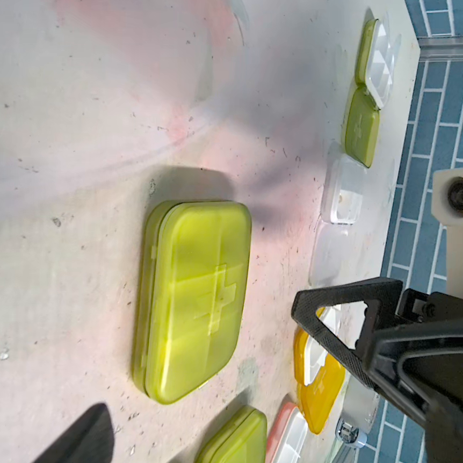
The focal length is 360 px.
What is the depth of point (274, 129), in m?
0.266
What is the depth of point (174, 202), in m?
0.190
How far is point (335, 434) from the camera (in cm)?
61.3
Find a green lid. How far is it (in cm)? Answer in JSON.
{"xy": [196, 235], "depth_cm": 18.4}
